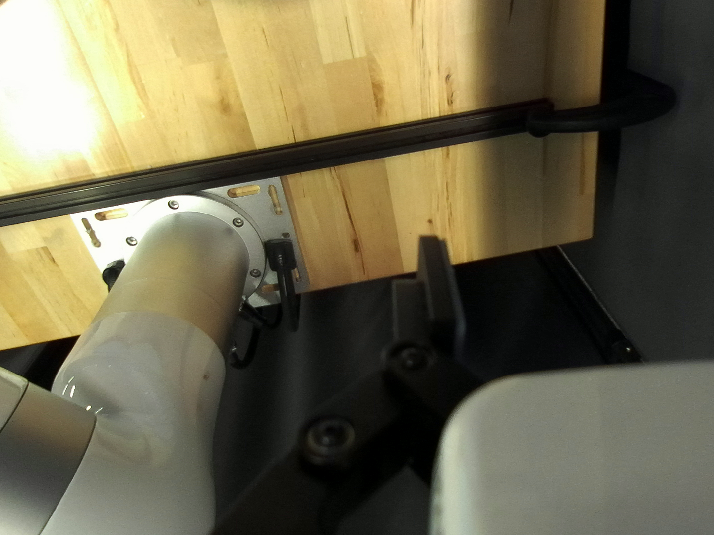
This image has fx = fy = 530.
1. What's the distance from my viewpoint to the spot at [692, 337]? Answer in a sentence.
It's roughly 505 millimeters from the lens.
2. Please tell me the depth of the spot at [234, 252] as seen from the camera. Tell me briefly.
438 millimeters from the camera.
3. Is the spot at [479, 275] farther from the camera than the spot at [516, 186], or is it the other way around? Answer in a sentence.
It's the spot at [479, 275].
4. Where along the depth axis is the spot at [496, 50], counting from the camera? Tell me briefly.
Approximately 415 millimeters.
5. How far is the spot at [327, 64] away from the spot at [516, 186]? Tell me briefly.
Straight line: 199 millimeters.
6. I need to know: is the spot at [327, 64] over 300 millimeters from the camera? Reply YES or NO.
YES
